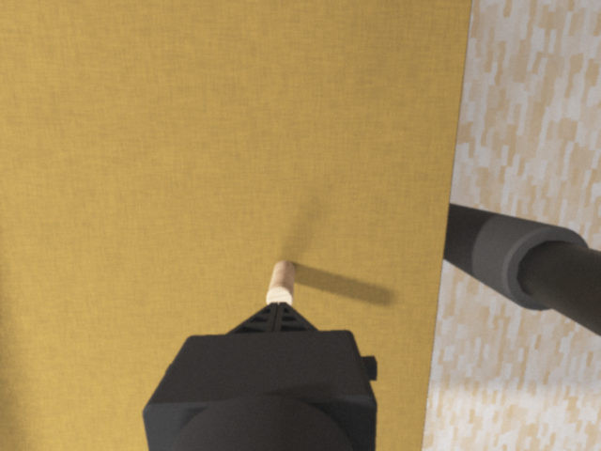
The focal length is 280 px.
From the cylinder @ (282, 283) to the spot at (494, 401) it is 146.0 cm.
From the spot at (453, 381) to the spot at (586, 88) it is 119.5 cm.
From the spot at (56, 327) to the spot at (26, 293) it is 4.8 cm.
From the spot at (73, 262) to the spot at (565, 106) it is 141.7 cm.
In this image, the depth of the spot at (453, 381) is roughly 118.1 cm.
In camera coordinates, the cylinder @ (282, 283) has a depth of 23.8 cm.
